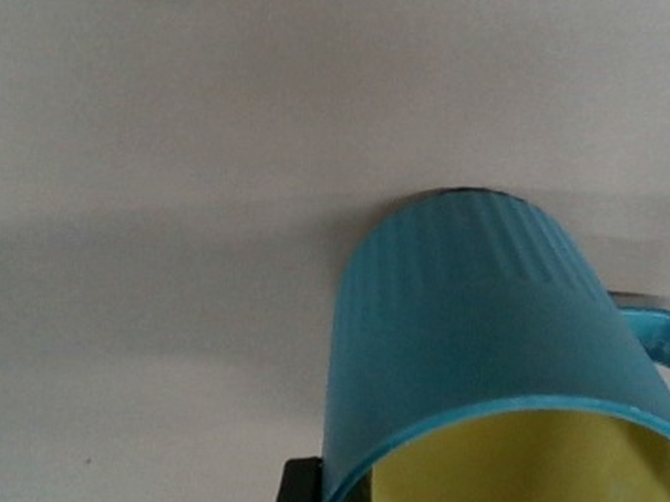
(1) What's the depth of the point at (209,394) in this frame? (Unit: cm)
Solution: about 24 centimeters
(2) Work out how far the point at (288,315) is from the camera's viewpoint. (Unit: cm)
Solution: about 22 centimeters
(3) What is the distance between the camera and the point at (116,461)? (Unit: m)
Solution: about 0.25 meters
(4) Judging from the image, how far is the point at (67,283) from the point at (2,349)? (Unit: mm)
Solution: about 35 millimeters
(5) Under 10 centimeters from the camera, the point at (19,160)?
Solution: no
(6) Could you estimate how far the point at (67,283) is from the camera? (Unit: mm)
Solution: about 220 millimeters
